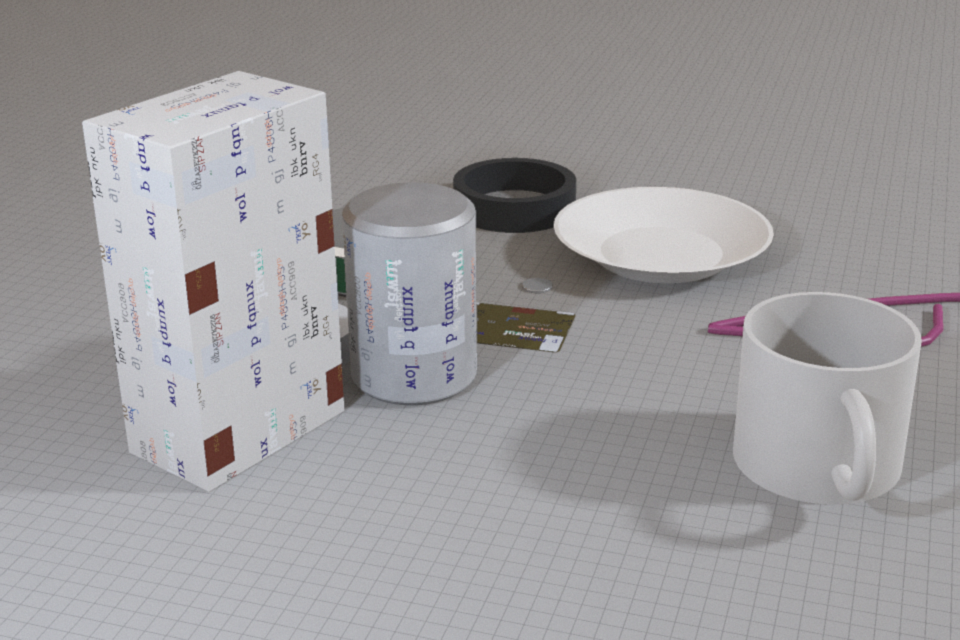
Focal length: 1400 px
From the viewpoint of this photo, the can at (411, 292) is 30.0 in away.
The camera is separated from the box at (219, 271) by 26.9 in.
Measured from the camera, the mug at (822, 404) is 26.9 in away.
The spot at pixel (288, 315) is at a depth of 28.8 in.
Measured from the camera, the spot at pixel (591, 201) is 40.1 in away.
